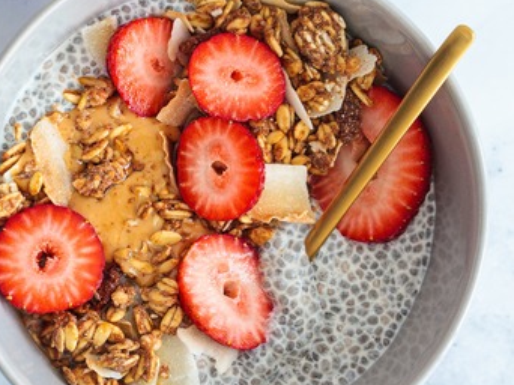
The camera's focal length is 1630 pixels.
I want to know how far the gold spoon at column 393, row 134 is from the coconut flake at column 51, row 161. In m, please. Just the number.
=> 0.095
how far away is the point at column 84, row 278 from the camera in this shot
In m, please. Just the number.
=> 0.450
What's the as-the-crow-flies distance from the point at column 92, row 116 to the point at column 84, row 278? In m, please. Just the number.
=> 0.047
Camera distance of the coconut flake at column 51, row 161? In m, please. Just the number.
=> 0.459
From where this photo was taken, how far away is the gold spoon? In m, please. Just the number.
=> 0.424
